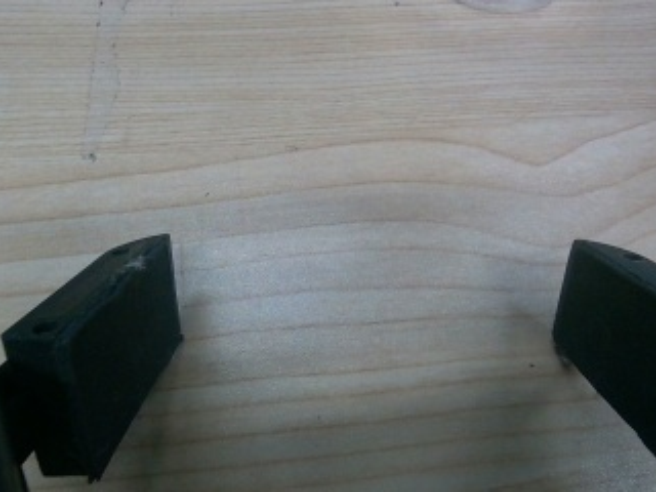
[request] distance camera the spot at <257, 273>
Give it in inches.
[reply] roughly 4.2 in
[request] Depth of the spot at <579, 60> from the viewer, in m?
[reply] roughly 0.137 m
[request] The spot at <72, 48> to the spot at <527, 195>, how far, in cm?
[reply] roughly 14.3 cm
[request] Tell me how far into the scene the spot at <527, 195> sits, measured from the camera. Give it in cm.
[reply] roughly 11.5 cm
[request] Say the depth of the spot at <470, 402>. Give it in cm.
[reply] roughly 9.3 cm
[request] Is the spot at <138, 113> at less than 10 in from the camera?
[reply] yep
